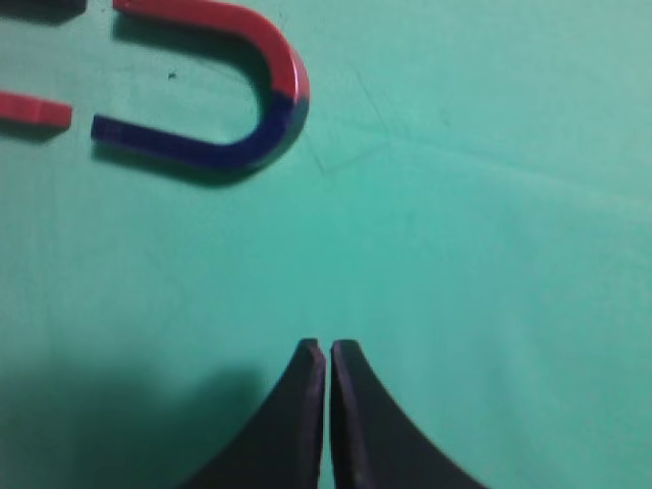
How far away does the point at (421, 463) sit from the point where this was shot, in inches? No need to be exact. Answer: 3 inches.
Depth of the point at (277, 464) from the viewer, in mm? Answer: 68 millimeters.
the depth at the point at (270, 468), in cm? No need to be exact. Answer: 7 centimeters.
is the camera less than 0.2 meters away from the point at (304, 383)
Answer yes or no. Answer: Yes.
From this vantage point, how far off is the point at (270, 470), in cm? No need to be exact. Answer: 7 centimeters.
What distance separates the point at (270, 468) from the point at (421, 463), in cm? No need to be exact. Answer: 2 centimeters.
